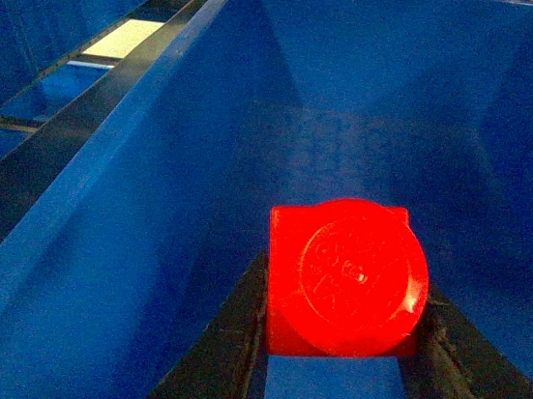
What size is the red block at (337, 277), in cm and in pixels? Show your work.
Physical size ~ 3.1 cm
Edges: (268, 277), (429, 277)
Size in pixels = 429 - 268 = 161 px
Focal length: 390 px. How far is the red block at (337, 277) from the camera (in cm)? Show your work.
Distance = focal length * physical size / size in pixels = 390 * 3.1 / 161 = 7.5 cm
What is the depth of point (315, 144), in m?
0.484
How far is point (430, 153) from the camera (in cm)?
49.0
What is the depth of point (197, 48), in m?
0.288
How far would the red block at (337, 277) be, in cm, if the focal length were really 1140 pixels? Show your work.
Distance = focal length * physical size / size in pixels = 1140 * 3.1 / 161 = 22.0 cm
